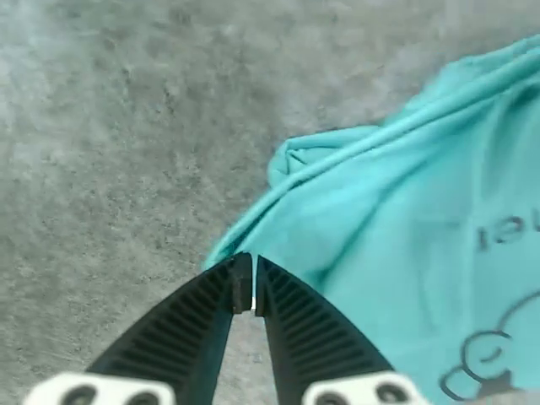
Tell me the depth offset from the point at column 59, row 17 to the point at column 32, row 322.
5.9 cm
Tell me: the point at column 78, row 300 or the point at column 218, row 40, which is nearer the camera?
the point at column 218, row 40
Estimate the distance between the camera and the point at column 278, row 280.
11.9 cm
What distance separates the point at column 412, row 54 from the camera?
13.4 cm
Under 17 cm from the camera, the point at column 462, row 74?
yes
The point at column 462, row 74 from the point at column 78, row 300, distance?
19.1 cm
